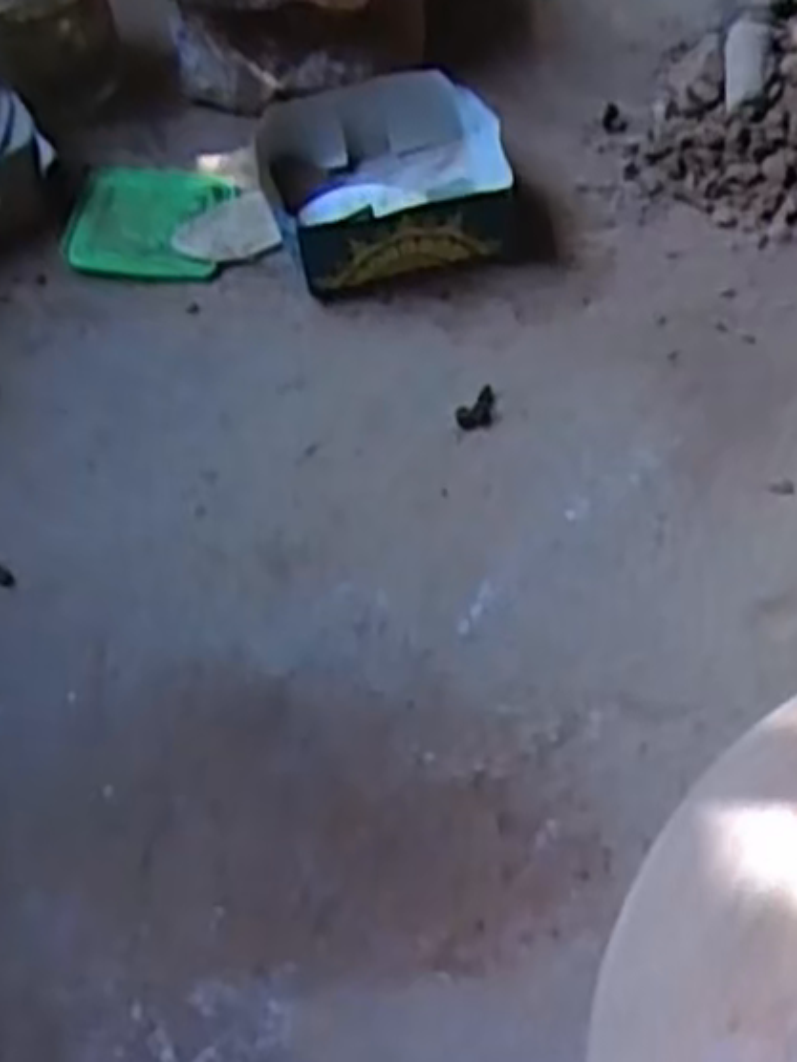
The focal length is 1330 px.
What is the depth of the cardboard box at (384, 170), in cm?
116.4
